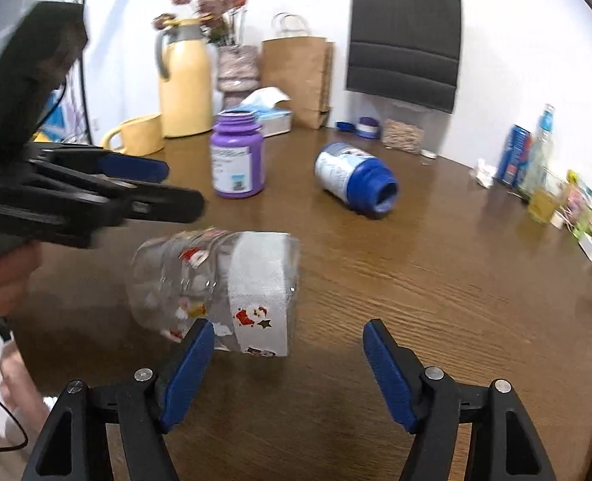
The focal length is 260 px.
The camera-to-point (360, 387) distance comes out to 132 mm.
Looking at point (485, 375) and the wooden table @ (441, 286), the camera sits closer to point (485, 375).
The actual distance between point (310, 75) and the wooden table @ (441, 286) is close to 611 mm.
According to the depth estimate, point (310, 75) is 581 mm from the camera.
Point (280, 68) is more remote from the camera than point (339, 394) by 478 mm.
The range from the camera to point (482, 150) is 529 mm.
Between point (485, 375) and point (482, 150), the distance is 633 mm.
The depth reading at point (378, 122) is 619 mm.
